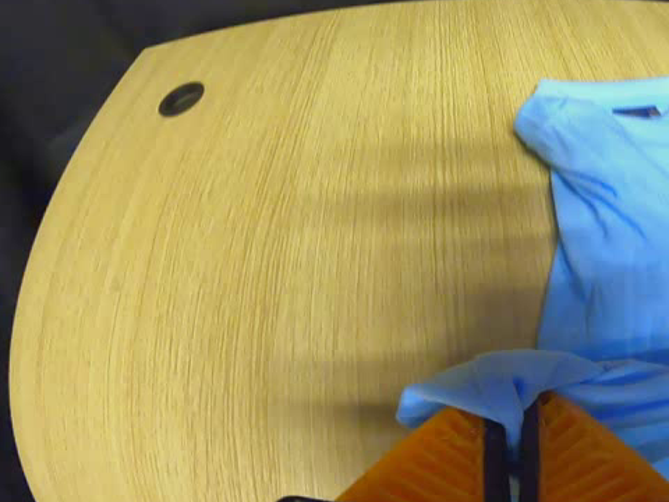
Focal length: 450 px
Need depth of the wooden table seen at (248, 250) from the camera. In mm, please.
The camera is 300 mm from the wooden table seen at (248, 250).
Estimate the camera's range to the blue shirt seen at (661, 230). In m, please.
The blue shirt seen at (661, 230) sits about 0.211 m away.
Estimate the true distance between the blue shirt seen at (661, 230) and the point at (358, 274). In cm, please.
Roughly 18.6 cm.
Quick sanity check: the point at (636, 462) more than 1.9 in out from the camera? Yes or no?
Yes
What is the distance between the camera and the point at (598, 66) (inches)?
About 12.1 in.
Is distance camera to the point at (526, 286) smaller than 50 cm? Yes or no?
Yes
